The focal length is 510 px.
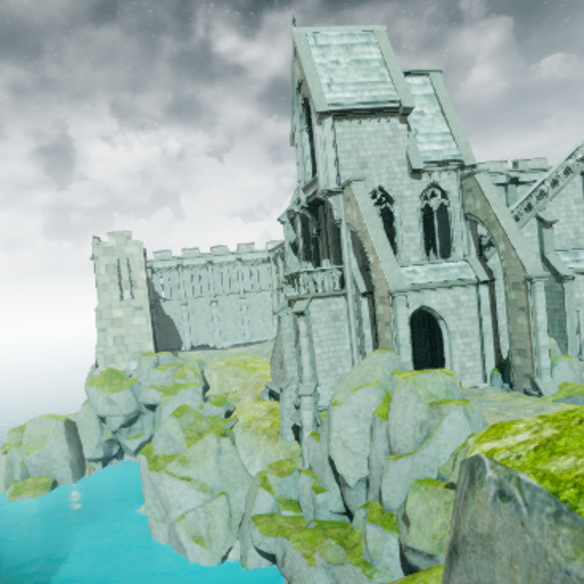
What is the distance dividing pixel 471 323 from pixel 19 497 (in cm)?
3498

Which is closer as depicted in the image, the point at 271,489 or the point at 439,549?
the point at 439,549

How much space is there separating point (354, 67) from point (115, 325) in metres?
30.6

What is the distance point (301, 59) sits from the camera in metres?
29.5

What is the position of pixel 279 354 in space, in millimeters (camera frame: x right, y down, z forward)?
(-1041, 4479, 35766)

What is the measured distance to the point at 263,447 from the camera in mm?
30382

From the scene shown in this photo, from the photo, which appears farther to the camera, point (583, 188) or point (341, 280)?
point (583, 188)

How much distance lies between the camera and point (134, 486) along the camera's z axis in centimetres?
3981

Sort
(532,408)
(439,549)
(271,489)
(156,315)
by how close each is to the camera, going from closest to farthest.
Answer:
(439,549) → (532,408) → (271,489) → (156,315)

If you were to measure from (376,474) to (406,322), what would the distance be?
709 centimetres

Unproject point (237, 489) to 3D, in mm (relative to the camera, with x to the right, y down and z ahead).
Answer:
(-3152, 11342, 28132)

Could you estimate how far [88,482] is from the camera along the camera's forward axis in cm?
4171

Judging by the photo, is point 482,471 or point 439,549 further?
point 439,549

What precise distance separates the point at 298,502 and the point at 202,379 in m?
21.0

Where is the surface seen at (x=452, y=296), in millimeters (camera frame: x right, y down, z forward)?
(8612, 410, 29389)

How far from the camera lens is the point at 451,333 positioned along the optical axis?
2916 centimetres

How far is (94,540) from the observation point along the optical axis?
30754 mm

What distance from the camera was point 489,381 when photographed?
29350 millimetres

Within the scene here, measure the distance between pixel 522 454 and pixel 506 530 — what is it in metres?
0.17

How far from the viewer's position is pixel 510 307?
89.6 feet

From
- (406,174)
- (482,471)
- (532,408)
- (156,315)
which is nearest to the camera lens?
(482,471)

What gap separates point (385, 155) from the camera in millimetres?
29568

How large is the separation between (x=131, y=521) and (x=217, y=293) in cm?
3421
